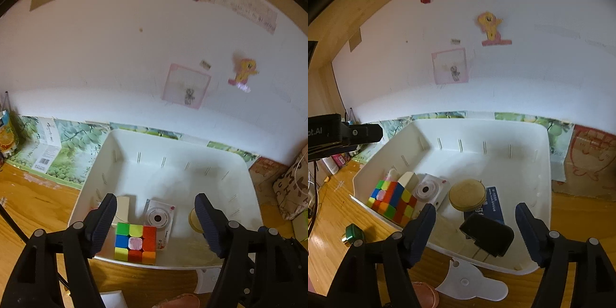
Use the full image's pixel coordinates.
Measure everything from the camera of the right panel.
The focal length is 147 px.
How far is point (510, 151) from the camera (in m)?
0.302
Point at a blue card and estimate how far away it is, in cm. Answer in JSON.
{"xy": [494, 204], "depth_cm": 19.8}
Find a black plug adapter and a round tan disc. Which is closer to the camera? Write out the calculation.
Black plug adapter: at (488, 233), depth ≈ 14.7 cm
Round tan disc: at (468, 194), depth ≈ 20.0 cm
Depths: 14.7 < 20.0
Answer: black plug adapter
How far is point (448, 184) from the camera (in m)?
0.255
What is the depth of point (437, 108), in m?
0.295
